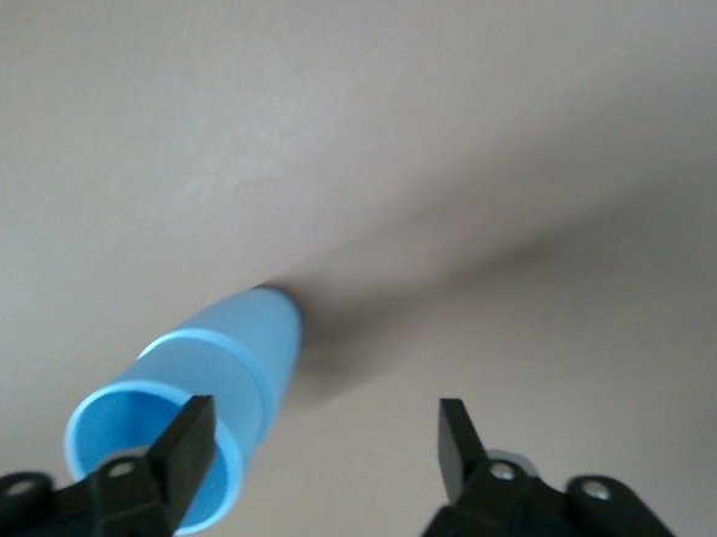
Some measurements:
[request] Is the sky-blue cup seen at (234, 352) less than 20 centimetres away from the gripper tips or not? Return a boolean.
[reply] True
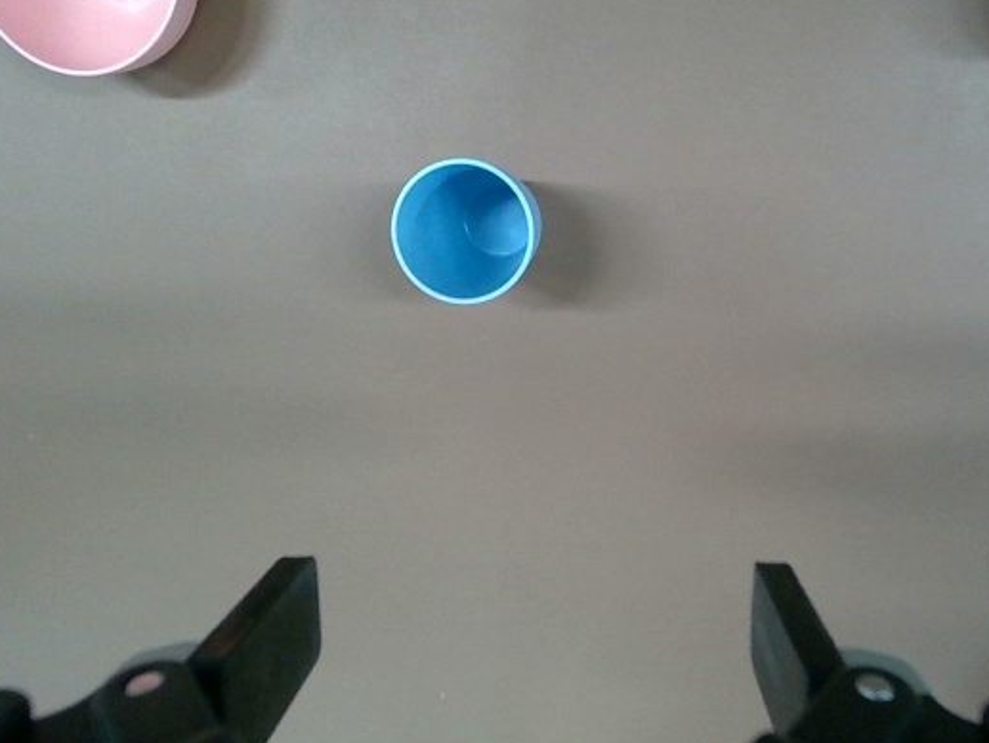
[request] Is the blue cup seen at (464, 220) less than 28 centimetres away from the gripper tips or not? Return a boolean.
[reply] False
